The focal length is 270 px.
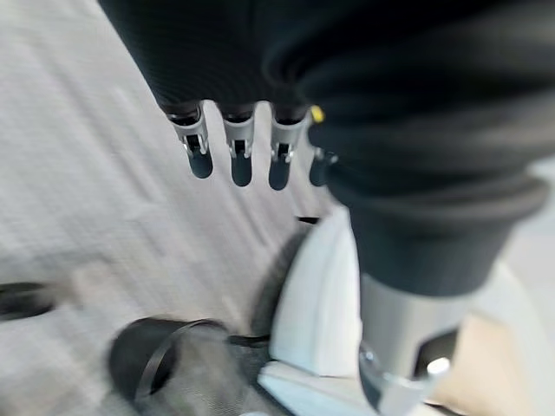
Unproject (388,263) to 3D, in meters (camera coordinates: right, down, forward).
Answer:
(0.024, 0.009, 0.061)

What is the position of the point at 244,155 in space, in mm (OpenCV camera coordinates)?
(-25, -45, 179)

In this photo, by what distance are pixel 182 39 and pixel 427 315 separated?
0.089 metres

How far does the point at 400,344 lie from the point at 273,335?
82.4 centimetres

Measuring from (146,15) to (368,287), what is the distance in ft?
0.272

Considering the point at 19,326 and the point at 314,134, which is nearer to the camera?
the point at 314,134

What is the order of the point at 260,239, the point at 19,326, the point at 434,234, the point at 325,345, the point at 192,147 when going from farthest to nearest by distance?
the point at 260,239 > the point at 325,345 > the point at 19,326 > the point at 192,147 > the point at 434,234

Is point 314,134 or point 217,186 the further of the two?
point 217,186

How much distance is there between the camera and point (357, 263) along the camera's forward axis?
71 millimetres

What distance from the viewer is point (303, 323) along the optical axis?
2.427 ft

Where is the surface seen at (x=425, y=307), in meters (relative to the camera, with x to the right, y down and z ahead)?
(0.033, 0.020, 0.063)

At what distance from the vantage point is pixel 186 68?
78 millimetres

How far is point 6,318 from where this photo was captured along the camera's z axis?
17.06 inches

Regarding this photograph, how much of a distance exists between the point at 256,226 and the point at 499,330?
2.585ft

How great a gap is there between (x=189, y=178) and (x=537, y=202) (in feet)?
2.485

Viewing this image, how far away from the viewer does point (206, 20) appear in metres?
0.060

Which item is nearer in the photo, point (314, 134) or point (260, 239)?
point (314, 134)

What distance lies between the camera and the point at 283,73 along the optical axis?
0.064m

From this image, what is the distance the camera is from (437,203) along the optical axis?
2.01 inches

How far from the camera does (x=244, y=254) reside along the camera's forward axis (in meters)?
0.844

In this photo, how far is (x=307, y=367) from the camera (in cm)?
66.5

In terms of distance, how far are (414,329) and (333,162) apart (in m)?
0.045

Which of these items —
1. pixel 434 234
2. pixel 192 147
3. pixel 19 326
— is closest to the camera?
pixel 434 234
